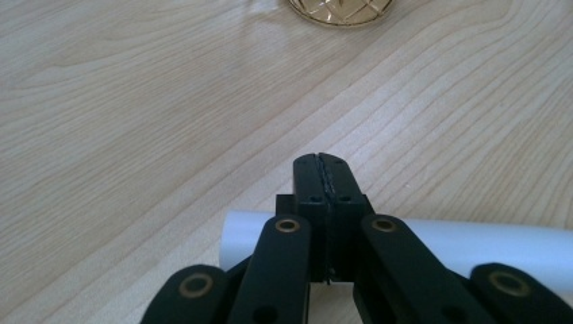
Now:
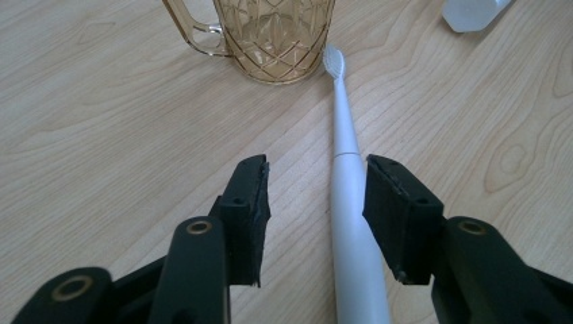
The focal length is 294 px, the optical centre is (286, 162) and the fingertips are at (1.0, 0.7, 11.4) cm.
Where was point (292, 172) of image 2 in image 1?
[359, 132]
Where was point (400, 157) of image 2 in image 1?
[500, 123]
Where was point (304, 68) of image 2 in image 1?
[376, 9]
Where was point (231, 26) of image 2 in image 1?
out of view
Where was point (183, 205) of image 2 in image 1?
[218, 164]
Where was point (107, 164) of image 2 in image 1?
[128, 108]
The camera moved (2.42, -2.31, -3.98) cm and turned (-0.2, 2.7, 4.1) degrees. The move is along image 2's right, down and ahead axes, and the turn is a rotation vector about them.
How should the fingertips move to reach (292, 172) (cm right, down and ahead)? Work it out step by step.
Match in image 1: (359, 132)
Lens distortion: small
Corrected for the turn = (359, 132) rotated by (0.2, -2.7, -4.1) degrees = (342, 127)
Shift in x = 342 - 292 = 50 px
Pixels from centre = 342 - 286 = 56 px
Depth = (focal length * move right - pixels from centre * move ahead) / shift = (294 * 2.42 - 56 * (-3.98)) / 50 = (711.48 - (-222.88)) / 50 = 934.36 / 50 = 18.7 cm
Right of the camera = (x - centre x) * depth / focal length = (292 - 286) * 18.7 / 294 = 0.4 cm
Down from the camera = (y - centre y) * depth / focal length = (172 - 162) * 18.7 / 294 = 0.6 cm
From the fingertips = (right, down, depth) - fingertips = (0.4, 0.6, 18.7) - (1.0, 0.7, 11.4) = (-0.6, -0.1, 7.3) cm
Between the fingers? no
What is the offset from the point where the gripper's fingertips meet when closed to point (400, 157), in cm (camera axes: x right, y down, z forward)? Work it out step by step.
Match in image 1: (500, 123)
Lens distortion: small
Corrected for the turn = (500, 123) rotated by (0.2, -2.7, -4.1) degrees = (476, 109)
Shift in x = 476 - 400 = 76 px
Pixels from centre = 476 - 286 = 190 px
Depth = (focal length * move right - pixels from centre * move ahead) / shift = (294 * 2.42 - 190 * (-3.98)) / 76 = (711.48 - (-756.2)) / 76 = 1467.68 / 76 = 19.3 cm
Right of the camera = (x - centre x) * depth / focal length = (400 - 286) * 19.3 / 294 = 7.5 cm
Down from the camera = (y - centre y) * depth / focal length = (157 - 162) * 19.3 / 294 = -0.3 cm
From the fingertips = (right, down, depth) - fingertips = (7.5, -0.3, 19.3) - (1.0, 0.7, 11.4) = (6.5, -1.0, 7.9) cm
Between the fingers? no
